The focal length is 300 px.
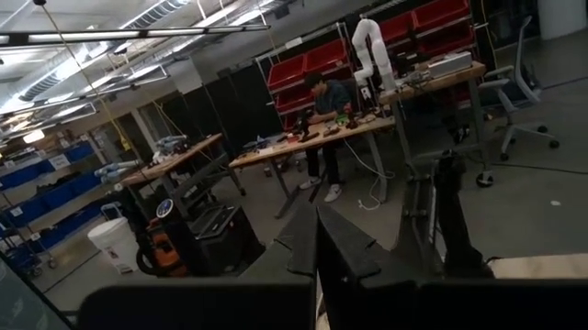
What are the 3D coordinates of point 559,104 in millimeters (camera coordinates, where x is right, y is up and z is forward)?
(2870, 684, 3201)

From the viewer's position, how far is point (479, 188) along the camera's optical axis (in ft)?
7.911

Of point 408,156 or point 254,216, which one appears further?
point 254,216

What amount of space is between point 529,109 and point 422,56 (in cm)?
166.2

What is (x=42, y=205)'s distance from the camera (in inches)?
166.68

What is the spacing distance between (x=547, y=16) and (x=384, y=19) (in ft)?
11.053

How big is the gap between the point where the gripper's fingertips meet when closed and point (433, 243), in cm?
32.8

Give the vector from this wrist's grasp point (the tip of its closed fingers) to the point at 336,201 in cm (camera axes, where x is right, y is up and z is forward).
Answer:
(42.2, -33.7, 303.9)

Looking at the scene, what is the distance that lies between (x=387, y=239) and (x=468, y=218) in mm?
594

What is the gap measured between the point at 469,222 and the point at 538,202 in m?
0.470

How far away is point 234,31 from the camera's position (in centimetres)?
489.7

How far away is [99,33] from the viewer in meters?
2.732

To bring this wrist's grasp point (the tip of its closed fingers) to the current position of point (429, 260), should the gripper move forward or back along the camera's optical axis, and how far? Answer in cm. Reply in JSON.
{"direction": "forward", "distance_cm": 24.4}

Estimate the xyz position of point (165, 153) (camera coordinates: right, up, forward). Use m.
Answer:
(-1.679, 0.182, 3.827)

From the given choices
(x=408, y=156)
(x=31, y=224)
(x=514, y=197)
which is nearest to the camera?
(x=514, y=197)

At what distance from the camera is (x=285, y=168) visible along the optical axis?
15.100 ft

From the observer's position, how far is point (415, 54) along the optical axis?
9.087ft

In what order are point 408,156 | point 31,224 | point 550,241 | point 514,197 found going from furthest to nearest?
point 31,224
point 408,156
point 514,197
point 550,241

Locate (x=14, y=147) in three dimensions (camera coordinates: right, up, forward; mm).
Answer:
(-4290, 312, 4478)

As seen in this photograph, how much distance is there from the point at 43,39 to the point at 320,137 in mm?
2361

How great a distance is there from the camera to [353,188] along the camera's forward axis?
3269 mm

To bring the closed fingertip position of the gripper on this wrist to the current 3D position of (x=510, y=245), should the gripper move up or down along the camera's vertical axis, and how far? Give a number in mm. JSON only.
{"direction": "down", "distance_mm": 455}

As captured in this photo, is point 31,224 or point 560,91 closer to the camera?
point 560,91

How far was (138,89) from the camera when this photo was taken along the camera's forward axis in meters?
5.187

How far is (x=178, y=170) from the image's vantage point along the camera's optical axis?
3.725 metres

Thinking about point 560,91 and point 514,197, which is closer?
point 514,197

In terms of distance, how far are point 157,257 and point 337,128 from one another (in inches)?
81.71
